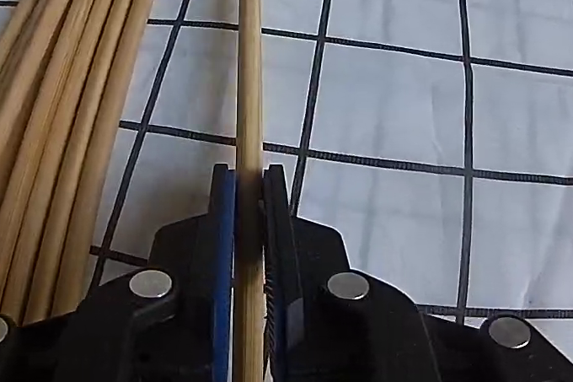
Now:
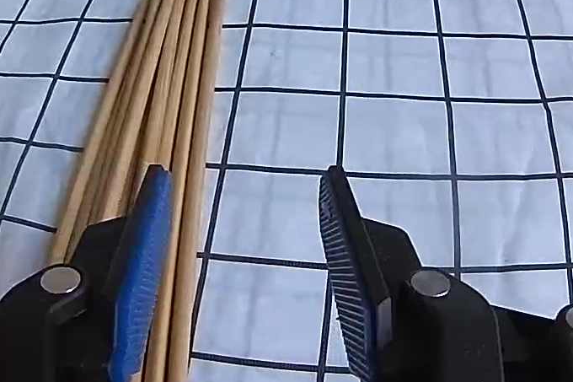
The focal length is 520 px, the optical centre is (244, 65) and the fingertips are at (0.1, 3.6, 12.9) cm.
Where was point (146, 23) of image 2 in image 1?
out of view
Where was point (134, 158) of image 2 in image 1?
[26, 103]
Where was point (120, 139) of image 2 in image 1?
[12, 78]
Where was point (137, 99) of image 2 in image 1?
[44, 27]
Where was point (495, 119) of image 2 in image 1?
[530, 94]
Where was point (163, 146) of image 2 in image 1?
[67, 90]
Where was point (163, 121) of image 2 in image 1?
[71, 58]
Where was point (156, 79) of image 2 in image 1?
[72, 3]
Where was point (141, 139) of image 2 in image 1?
[40, 80]
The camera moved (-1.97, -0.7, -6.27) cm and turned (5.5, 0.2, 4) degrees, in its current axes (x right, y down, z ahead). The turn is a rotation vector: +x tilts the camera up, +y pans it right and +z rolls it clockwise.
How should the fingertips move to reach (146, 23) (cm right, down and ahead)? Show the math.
Match in image 1: out of view, so can't triangulate
Depth by eye ≈ 25.5 cm
Right of the camera = (x - centre x) * depth / focal length = (146 - 244) * 25.5 / 520 = -4.8 cm
Down from the camera = (y - centre y) * depth / focal length = (23 - 65) * 25.5 / 520 = -2.1 cm
From the fingertips = (right, down, depth) - fingertips = (-4.8, -2.1, 25.5) - (0.1, 3.6, 12.9) = (-4.9, -5.7, 12.6) cm
Would closing now pinch that exact spot? no
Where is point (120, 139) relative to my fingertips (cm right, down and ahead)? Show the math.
Match in image 1: (12, 78)
Lens distortion: too large to triangulate
Depth by eye ≈ 20.9 cm
Right of the camera ≈ -5.1 cm
Down from the camera ≈ 3.1 cm
From the fingertips = (right, down, depth) - fingertips = (-5.1, 3.1, 20.9) - (0.1, 3.6, 12.9) = (-5.2, -0.5, 8.0) cm
Would closing now pinch that exact spot? no
